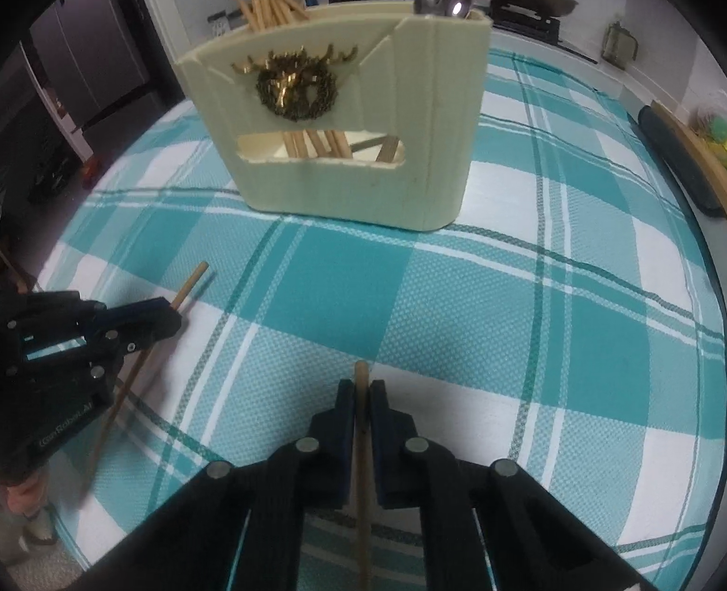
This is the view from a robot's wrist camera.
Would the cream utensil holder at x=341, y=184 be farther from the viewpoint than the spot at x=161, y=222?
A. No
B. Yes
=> A
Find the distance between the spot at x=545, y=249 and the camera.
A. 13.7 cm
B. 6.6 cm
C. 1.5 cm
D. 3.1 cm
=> A
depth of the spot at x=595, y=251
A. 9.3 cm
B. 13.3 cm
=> B
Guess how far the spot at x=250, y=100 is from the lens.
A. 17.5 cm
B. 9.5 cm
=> B
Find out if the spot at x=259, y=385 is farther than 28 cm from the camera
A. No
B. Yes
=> A
